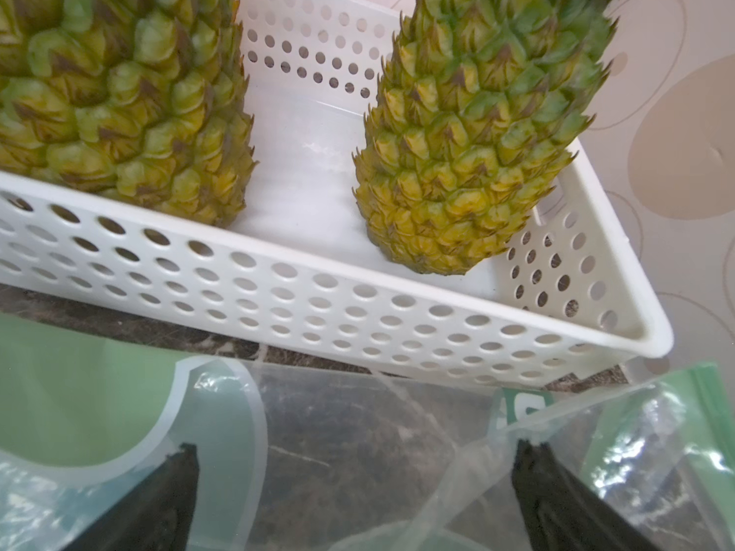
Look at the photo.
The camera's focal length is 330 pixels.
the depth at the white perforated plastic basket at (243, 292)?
Approximately 12.9 cm.
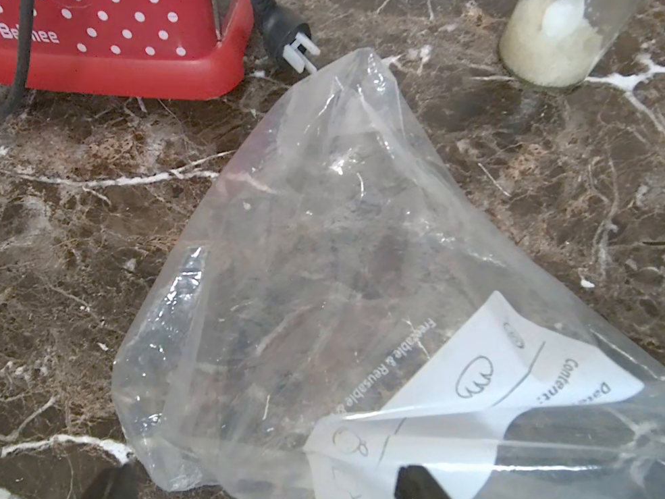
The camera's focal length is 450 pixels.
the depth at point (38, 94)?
Approximately 31.7 cm.
